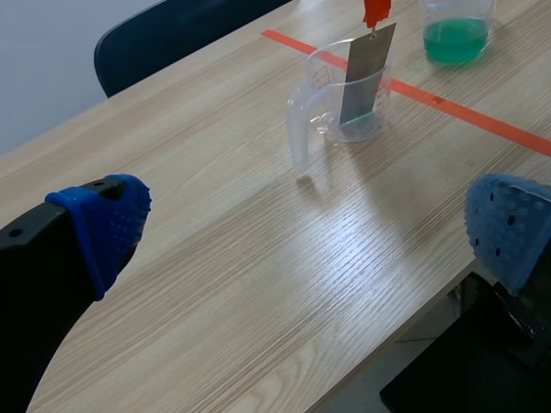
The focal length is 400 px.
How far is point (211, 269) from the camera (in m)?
0.371
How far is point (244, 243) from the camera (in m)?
0.383
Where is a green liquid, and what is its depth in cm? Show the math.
Pixel: (452, 40)
Opposite edges: (424, 41), (486, 41)
Size in pixels = 486 - 424 = 62 px
True size ≈ 7.3 cm
Depth = focal length · true size / size in pixels = 400 · 7.3 / 62 = 47.1 cm
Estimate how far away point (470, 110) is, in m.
0.434
